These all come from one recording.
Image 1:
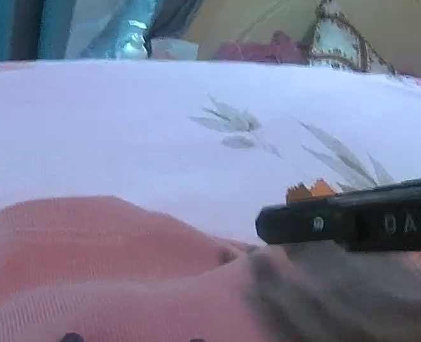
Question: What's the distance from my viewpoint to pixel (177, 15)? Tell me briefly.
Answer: Roughly 1.23 m.

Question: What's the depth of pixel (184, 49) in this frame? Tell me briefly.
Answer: Roughly 1.23 m.

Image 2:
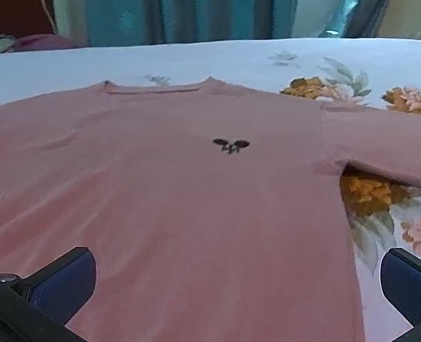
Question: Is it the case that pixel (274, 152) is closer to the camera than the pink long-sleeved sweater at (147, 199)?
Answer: nope

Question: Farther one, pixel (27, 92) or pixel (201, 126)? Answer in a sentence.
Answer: Pixel (27, 92) is deeper.

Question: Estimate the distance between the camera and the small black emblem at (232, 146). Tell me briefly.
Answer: Roughly 0.53 m from the viewpoint.

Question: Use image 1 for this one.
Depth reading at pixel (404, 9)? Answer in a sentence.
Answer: The depth is 1.61 m.

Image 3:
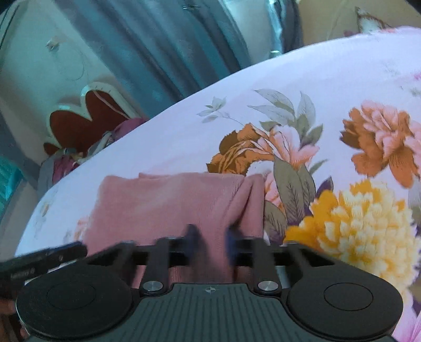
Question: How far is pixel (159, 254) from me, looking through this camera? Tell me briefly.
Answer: About 0.08 m.

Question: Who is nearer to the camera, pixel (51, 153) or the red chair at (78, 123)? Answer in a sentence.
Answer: It looks like the red chair at (78, 123) is nearer.

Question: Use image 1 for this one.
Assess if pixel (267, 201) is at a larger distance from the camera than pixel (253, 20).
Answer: nope

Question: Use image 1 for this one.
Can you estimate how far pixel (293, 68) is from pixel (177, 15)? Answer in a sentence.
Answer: That's roughly 0.76 m.

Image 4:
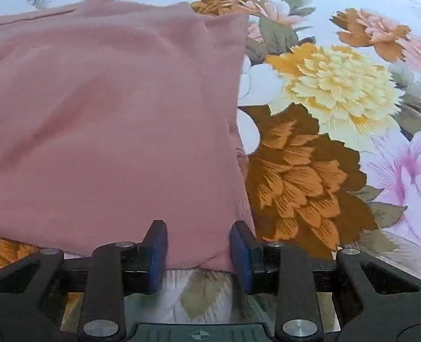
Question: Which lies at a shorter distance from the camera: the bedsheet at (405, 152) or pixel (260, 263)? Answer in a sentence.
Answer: Pixel (260, 263) is in front.

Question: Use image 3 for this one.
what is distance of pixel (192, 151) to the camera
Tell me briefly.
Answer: 0.27 m.

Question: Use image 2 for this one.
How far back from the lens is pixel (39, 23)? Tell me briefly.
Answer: 1.68 m from the camera.

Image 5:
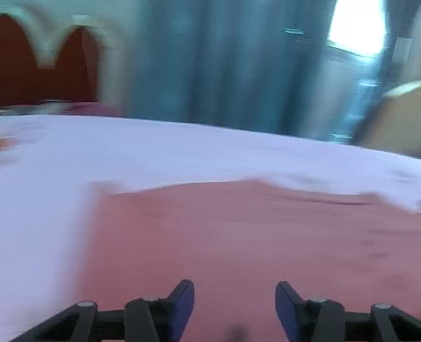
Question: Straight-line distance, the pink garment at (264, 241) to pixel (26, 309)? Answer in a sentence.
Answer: They're about 0.22 m apart.

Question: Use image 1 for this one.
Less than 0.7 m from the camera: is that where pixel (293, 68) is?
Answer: yep

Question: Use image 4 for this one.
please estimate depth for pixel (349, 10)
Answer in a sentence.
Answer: The camera is 0.34 m from pixel (349, 10).

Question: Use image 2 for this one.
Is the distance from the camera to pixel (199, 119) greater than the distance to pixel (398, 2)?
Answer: nope

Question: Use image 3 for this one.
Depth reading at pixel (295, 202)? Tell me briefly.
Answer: Somewhere near 0.16 m.

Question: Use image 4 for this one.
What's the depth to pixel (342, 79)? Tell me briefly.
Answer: 0.26 m or so.

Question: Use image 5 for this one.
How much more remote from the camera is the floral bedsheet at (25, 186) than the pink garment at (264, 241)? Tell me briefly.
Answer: Looks like 0.05 m.

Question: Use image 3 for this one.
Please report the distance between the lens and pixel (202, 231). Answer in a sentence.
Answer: Its depth is about 0.15 m.

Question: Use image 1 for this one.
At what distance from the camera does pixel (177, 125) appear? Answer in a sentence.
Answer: It's about 0.36 m away.

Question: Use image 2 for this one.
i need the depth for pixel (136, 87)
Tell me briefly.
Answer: About 0.69 m from the camera.

